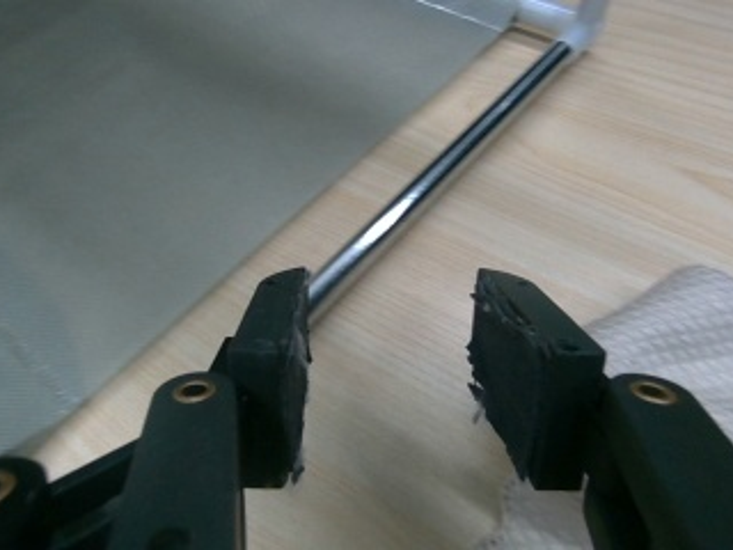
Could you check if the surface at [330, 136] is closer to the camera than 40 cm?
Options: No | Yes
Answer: Yes
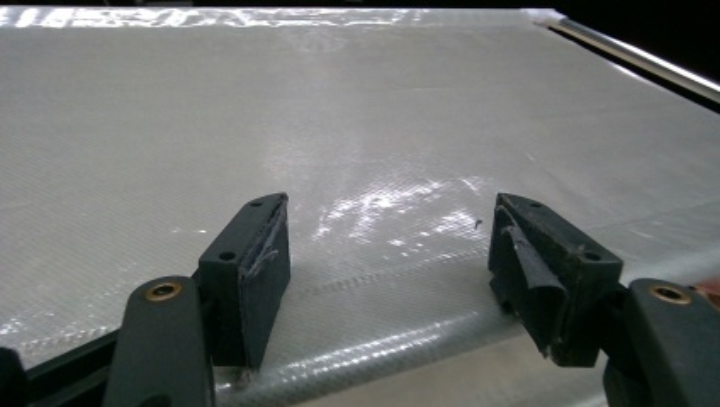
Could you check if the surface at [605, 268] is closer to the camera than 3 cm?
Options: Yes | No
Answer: No
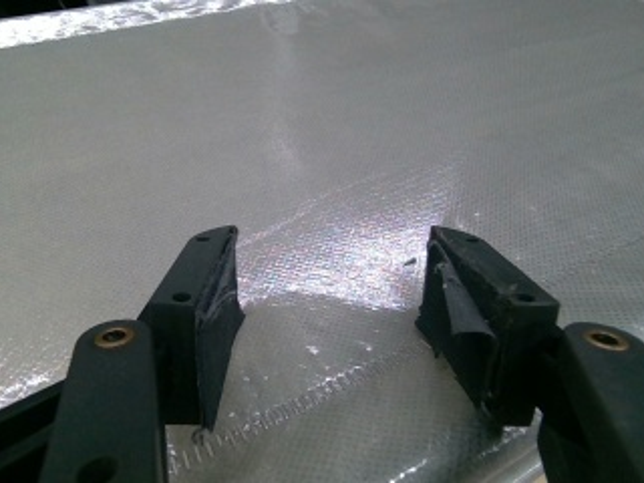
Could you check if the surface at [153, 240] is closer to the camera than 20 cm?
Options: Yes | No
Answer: Yes
